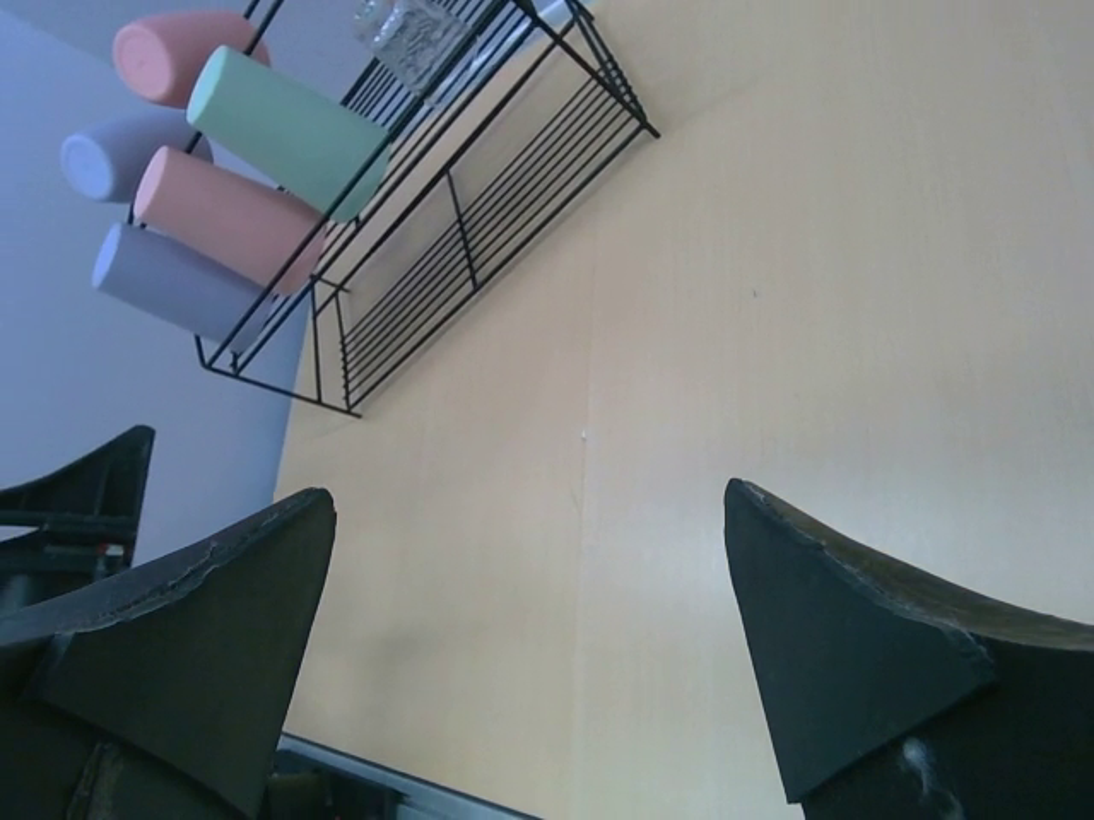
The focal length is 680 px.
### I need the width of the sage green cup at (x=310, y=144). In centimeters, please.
7.1 centimeters

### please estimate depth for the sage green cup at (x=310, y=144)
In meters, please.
0.494 meters

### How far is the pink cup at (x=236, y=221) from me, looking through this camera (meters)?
0.529 meters

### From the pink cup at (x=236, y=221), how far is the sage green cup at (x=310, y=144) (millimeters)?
92 millimeters

